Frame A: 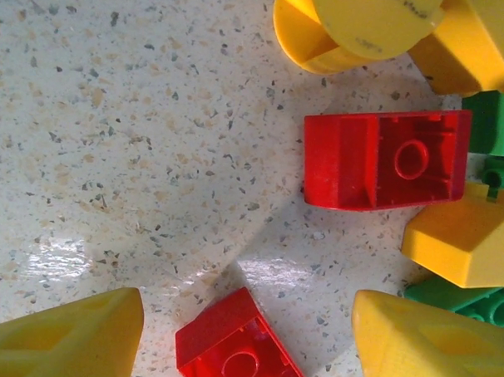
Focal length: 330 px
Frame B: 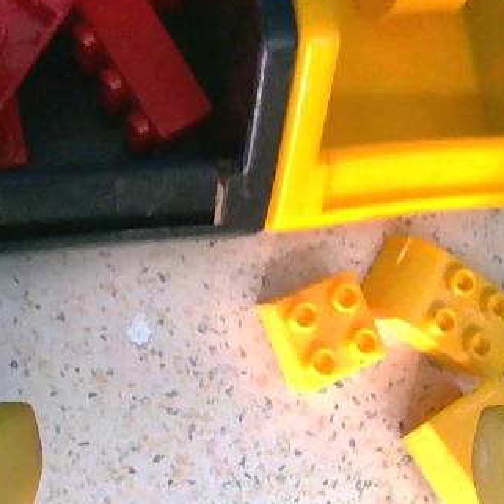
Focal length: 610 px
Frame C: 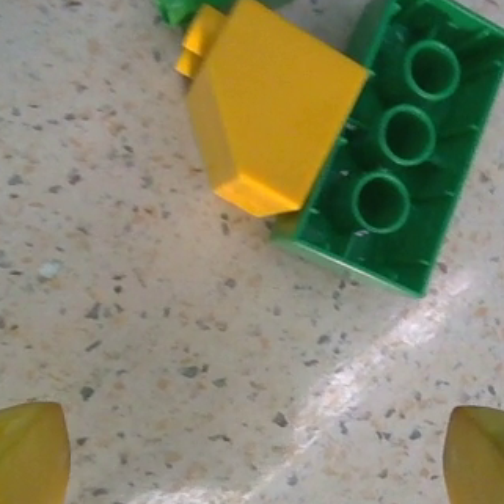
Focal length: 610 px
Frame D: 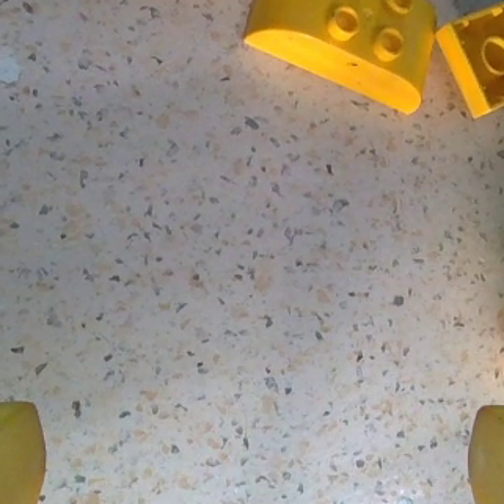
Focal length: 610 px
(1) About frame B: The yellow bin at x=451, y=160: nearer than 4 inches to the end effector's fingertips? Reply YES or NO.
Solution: NO.
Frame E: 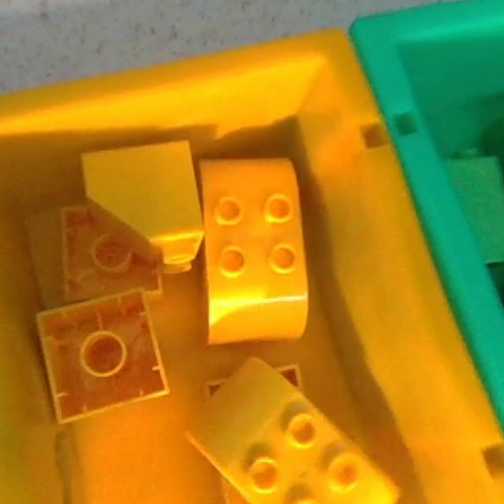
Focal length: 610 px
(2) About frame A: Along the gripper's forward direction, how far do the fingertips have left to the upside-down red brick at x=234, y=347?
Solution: 0.3 inches or so.
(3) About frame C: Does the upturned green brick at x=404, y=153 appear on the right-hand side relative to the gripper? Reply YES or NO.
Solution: YES.
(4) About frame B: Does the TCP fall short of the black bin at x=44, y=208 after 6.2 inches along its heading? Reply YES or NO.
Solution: NO.
